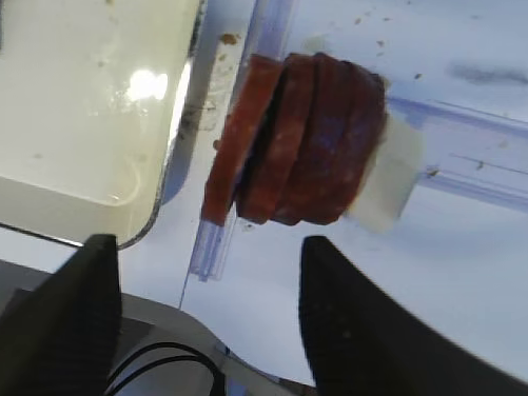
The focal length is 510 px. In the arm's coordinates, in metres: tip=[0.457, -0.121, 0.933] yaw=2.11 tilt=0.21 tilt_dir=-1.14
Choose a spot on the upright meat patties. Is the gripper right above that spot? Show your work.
Upright meat patties: at (302, 143)
Going straight down, the gripper lands at: (242, 181)
Error right in the picture ≈ 0.019 m
Error up in the picture ≈ 0.012 m
Picture right, in the arm's axes = (cos(yaw), sin(yaw)) = (cos(2.11), sin(2.11)) = (-0.513, 0.858)
Picture up, in the arm's axes = (-sin(yaw), cos(yaw)) = (-0.858, -0.513)
Move = error right × picture right + error up × picture up = 0.019 × (-0.513, 0.858) + 0.012 × (-0.858, -0.513) = (-0.020, 0.010) m
New position = tip + move = (0.457, -0.121) + (-0.020, 0.010) = (0.437, -0.111) m
Distance to move = √((-0.020)² + 0.010²) = 0.022 m
Lined up (within 0.02 m)? 0.022 ≥ 0.02, so no
